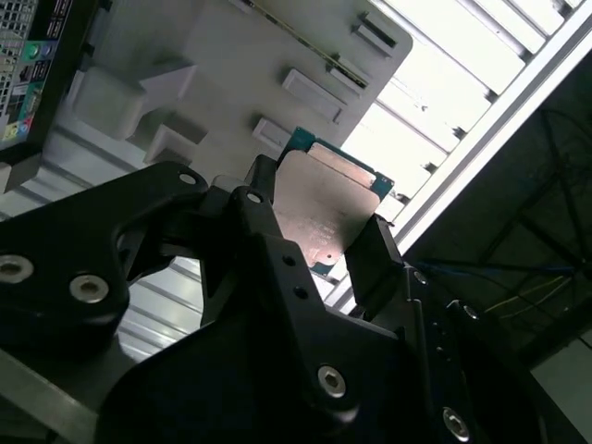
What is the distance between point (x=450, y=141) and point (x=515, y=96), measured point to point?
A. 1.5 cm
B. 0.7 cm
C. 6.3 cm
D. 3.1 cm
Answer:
C. 6.3 cm
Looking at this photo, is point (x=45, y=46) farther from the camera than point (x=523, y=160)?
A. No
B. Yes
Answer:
A. No
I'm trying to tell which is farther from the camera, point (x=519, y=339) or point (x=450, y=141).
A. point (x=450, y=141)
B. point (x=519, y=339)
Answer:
B. point (x=519, y=339)
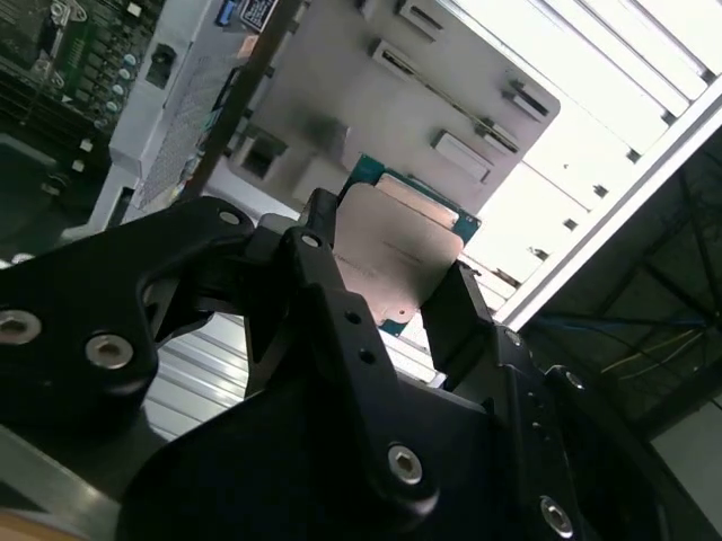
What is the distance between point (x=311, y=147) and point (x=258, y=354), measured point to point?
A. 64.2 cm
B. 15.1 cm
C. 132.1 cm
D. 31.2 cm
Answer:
D. 31.2 cm
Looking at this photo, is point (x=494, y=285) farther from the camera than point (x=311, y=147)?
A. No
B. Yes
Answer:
B. Yes
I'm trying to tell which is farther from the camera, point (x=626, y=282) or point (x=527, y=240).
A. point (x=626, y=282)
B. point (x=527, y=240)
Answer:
A. point (x=626, y=282)
